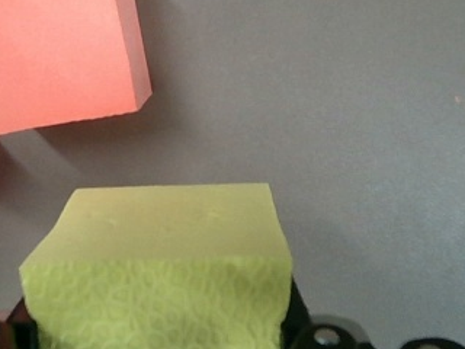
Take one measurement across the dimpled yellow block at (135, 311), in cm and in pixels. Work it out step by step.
Physical span ≈ 5.7 cm
Endpoints: (32, 315), (286, 307)
Apparent span = √((286 − 32)² + (315 − 307)²) = 254 px
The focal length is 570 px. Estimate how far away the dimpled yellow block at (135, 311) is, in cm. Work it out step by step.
Depth = focal length × physical span / apparent span = 570 × 5.7 / 254 = 12.8 cm
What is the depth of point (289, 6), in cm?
24.9
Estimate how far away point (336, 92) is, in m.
0.252
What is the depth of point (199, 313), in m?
0.124
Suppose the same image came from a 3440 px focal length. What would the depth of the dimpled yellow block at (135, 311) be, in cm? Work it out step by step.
Depth = focal length × physical span / apparent span = 3440 × 5.7 / 254 = 77.2 cm
